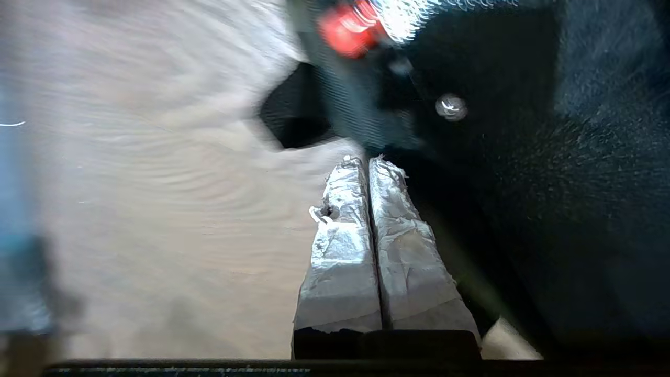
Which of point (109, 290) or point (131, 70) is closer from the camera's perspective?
point (131, 70)

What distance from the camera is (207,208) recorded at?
34.3 centimetres

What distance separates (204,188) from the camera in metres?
0.335

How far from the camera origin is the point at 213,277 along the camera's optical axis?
0.371 metres

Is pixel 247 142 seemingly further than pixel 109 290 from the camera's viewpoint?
No

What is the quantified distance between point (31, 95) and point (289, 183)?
0.961 ft

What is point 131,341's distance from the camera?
1.458 ft

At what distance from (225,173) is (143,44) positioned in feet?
0.445

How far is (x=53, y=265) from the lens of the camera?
42.9cm

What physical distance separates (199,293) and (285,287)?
11.0 centimetres

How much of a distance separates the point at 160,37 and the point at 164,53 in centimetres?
1.3

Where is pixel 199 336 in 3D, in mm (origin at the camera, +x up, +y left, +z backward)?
(-179, 167, -408)

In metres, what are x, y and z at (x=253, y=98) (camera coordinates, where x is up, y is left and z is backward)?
(0.080, 0.073, -0.293)

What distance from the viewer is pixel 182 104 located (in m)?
0.312

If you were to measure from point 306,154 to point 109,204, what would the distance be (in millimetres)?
242

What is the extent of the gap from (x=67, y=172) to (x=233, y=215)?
203 mm

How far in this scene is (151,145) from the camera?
0.334 meters

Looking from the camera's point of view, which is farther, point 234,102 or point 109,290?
point 109,290

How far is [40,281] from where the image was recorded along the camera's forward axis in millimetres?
426

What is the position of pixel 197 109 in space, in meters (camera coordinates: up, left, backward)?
(0.074, 0.128, -0.310)

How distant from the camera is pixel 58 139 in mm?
359
